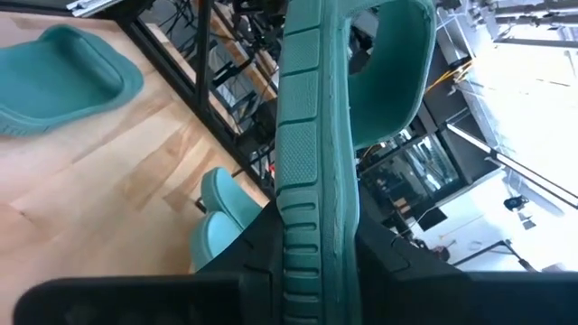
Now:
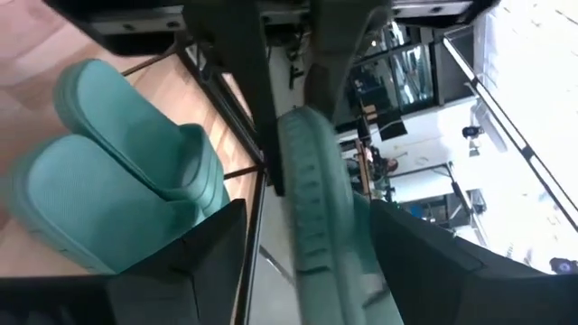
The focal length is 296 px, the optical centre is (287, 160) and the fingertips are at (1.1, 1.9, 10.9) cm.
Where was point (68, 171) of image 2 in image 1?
[219, 231]
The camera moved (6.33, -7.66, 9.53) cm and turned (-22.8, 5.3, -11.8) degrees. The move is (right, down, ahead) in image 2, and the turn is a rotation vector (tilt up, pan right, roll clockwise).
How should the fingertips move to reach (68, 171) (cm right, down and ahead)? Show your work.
In image 1: (219, 231)
Lens distortion: small
With the camera's turn undone = (219, 231) rotated by (22.8, -5.3, 11.8) degrees = (189, 94)
Disparity in x = 189 - 68 = 121 px
Pixels from centre = 189 - 287 = -98 px
Depth = (focal length · move right - pixels from centre · move ahead) / disparity = (296 · 6.33 - (-98) · 9.53) / 121 = (1873.68 - (-933.94)) / 121 = 2807.62 / 121 = 23.2 cm
Right of the camera ≈ -17.5 cm
Down from the camera ≈ 0.9 cm
From the fingertips = (right, down, depth) - fingertips = (-17.5, 0.9, 23.2) - (1.1, 1.9, 10.9) = (-18.6, -1.0, 12.3) cm
If I closed now, would that point be between the fingertips? no
